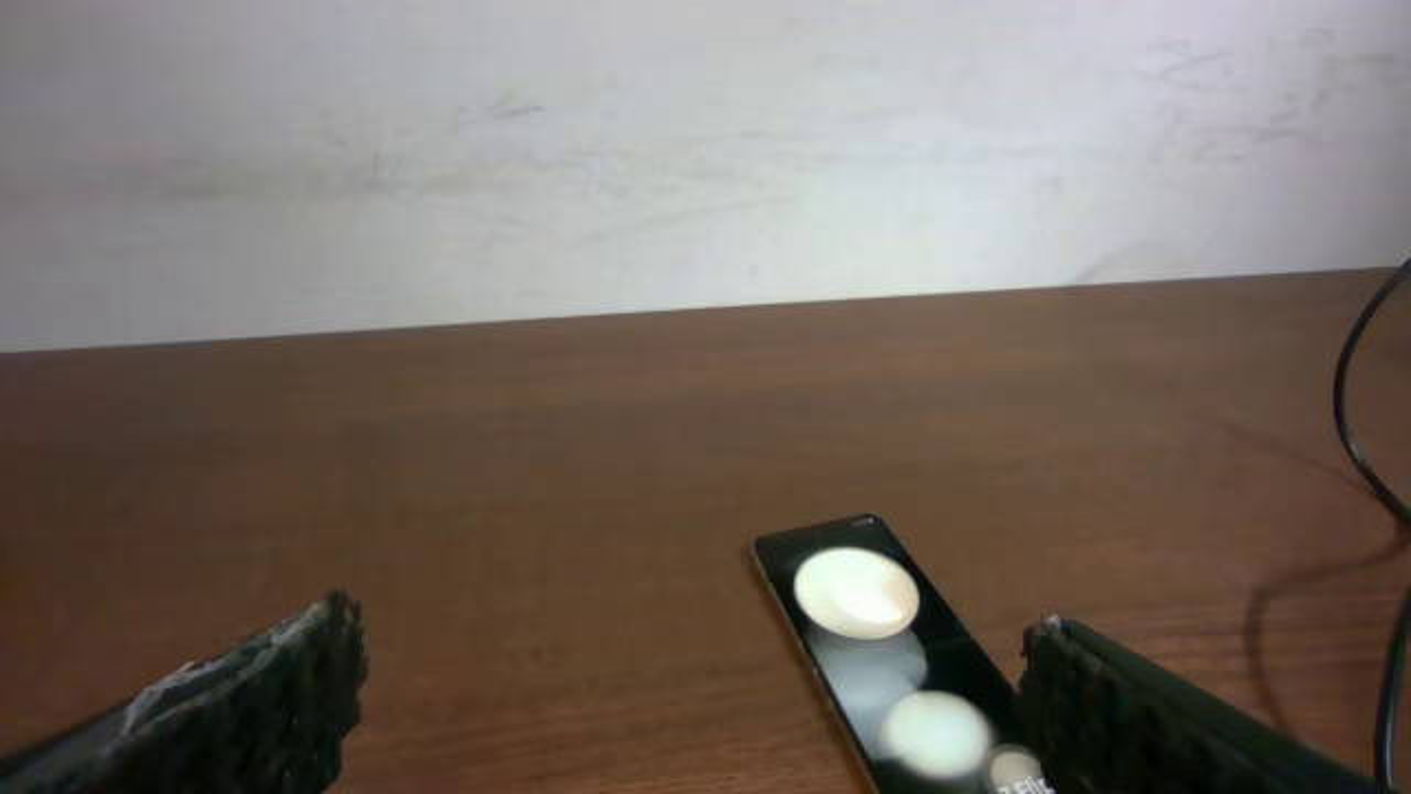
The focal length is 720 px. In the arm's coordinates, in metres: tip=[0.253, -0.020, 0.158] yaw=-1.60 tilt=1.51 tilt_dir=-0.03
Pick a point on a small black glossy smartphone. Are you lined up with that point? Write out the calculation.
Small black glossy smartphone: at (918, 691)
Where the gripper would land if lowered vertically: below the picture
Offset right in the picture: about 0.080 m
Offset up in the picture: about 0.124 m
Picture right, in the arm's axes = (cos(yaw), sin(yaw)) = (cos(-1.60), sin(-1.60)) = (-0.029, -1.000)
Picture up, in the arm's axes = (-sin(yaw), cos(yaw)) = (1.000, -0.029)
Move = offset right * picture right + offset up * picture up = 0.080 * (-0.029, -1.000) + 0.124 * (1.000, -0.029) = (0.122, -0.084) m
Goal = tip + move = (0.253, -0.020) + (0.122, -0.084) = (0.375, -0.104) m
Length of the move = sqrt(0.122^2 + (-0.084)^2) = 0.148 m
Lined up (within 0.02 m)? 0.148 >= 0.02, so no
